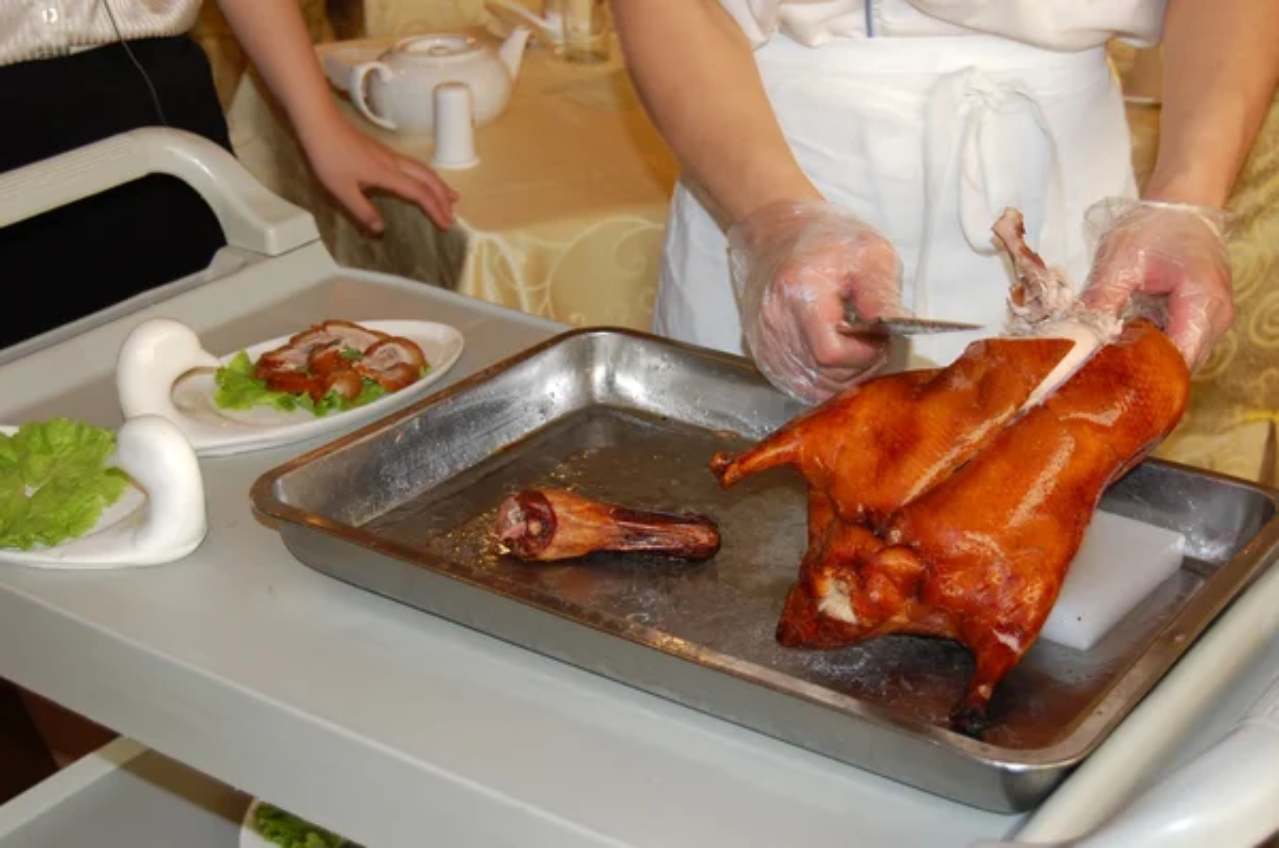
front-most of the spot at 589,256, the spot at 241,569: The spot at 241,569.
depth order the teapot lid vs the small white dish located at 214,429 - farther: The teapot lid.
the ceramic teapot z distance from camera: 2.55 metres.
